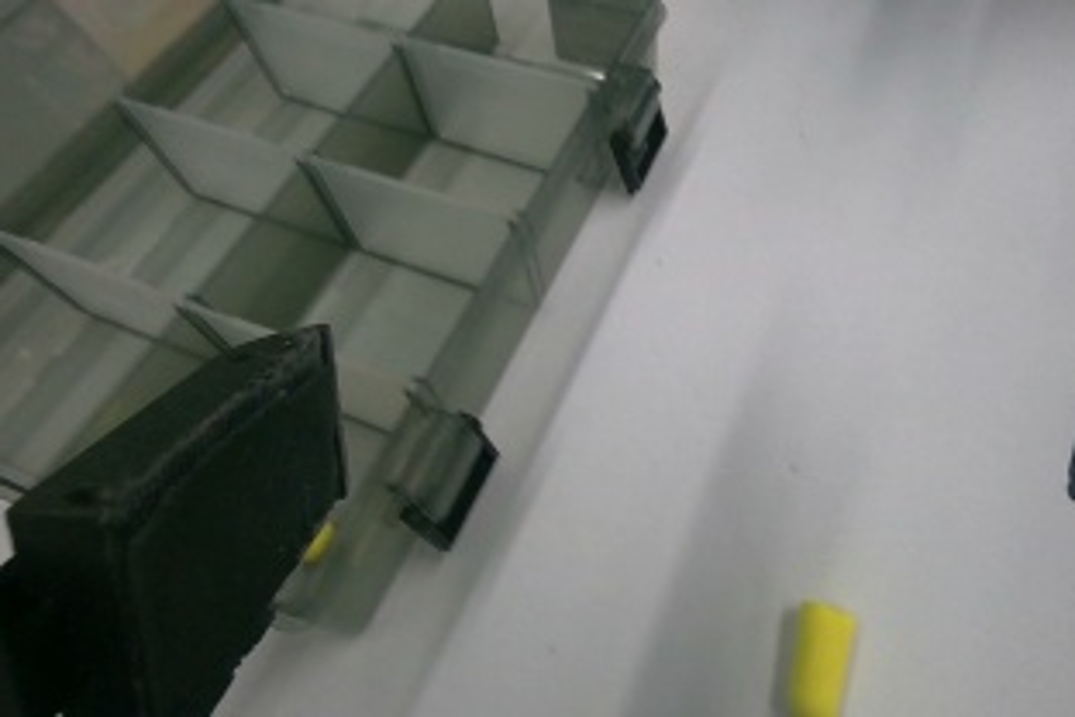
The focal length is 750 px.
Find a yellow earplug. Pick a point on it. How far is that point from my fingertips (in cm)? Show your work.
Where the fingertips would meet: pixel (704, 353), depth ≈ 11.4 cm
Yellow earplug: pixel (825, 622), depth ≈ 16.5 cm
Ahead = object depth − fingertip depth = 16.5 − 11.4 = 5.1 cm
Right of the fingertips ≈ 3.1 cm
Down from the fingertips ≈ 6.3 cm
Total distance = √(ahead² + right² + down²) = √(5.1² + 3.1² + 6.3²) = 8.7 cm
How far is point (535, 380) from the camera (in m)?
0.209
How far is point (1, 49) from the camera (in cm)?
28.2
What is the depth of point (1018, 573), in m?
0.180
